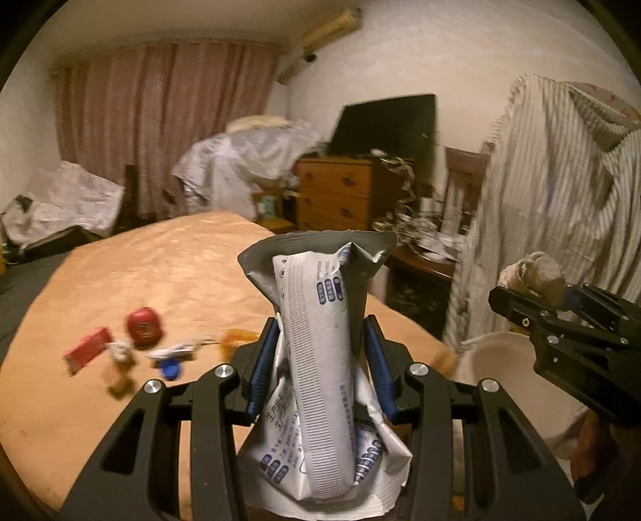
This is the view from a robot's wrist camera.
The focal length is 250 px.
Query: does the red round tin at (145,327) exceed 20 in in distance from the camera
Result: no
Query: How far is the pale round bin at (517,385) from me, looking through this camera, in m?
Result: 0.350 m
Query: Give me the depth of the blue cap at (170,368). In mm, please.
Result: 327 mm
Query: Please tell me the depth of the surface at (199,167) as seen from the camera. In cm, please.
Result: 192.4 cm
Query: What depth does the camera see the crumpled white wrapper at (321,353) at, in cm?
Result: 8.1 cm
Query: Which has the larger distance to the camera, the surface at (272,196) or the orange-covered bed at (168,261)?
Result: the surface at (272,196)
